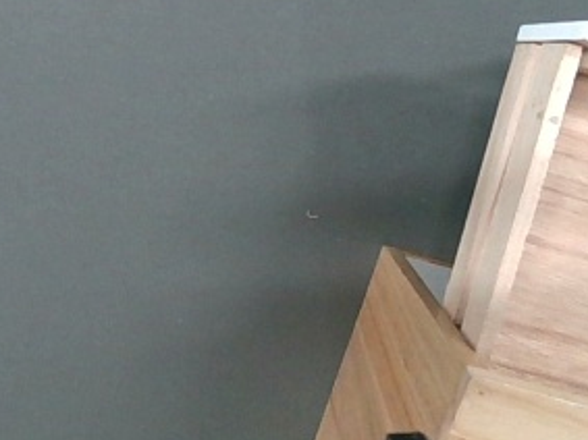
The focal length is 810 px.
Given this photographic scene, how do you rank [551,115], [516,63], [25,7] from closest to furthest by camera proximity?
[551,115], [516,63], [25,7]

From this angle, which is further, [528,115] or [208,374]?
[208,374]

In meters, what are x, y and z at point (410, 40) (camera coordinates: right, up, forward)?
(0.078, 0.122, 0.554)

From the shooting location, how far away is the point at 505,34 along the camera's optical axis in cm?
55.9

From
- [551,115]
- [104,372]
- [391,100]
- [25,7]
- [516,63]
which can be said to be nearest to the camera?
[551,115]

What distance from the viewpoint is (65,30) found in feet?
1.739

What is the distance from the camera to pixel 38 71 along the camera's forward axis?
1.757ft

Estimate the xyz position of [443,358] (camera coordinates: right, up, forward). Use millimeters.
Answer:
(75, -70, 423)

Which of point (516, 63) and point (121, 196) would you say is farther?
point (121, 196)

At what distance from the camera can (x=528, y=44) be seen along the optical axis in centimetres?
44.0

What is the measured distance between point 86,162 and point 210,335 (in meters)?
0.157

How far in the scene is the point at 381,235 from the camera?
589 mm

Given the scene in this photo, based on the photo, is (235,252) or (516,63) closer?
(516,63)

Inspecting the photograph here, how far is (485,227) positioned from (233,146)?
0.195 metres

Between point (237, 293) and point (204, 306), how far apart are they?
2.6 centimetres

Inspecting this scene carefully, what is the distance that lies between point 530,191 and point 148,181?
270 mm

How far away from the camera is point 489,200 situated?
44.4 centimetres

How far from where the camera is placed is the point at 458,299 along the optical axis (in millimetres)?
456

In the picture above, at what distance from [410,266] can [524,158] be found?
16.0cm

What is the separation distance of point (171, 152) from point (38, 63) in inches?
4.34

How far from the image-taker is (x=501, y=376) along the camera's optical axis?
1.274 ft

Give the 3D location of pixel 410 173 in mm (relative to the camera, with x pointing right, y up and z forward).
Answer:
(80, 33, 579)

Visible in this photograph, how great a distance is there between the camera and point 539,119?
405 millimetres
